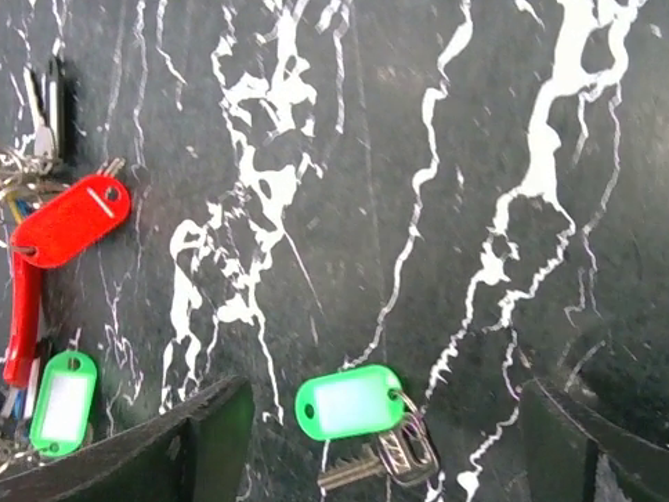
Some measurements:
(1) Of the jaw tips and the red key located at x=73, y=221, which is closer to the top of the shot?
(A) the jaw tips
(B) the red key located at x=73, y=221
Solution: (B)
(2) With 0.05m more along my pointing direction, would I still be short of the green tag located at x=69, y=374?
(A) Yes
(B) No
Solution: (A)
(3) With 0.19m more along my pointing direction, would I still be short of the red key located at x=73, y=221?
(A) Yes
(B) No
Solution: (B)
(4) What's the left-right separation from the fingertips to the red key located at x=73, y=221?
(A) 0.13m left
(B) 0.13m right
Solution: (A)
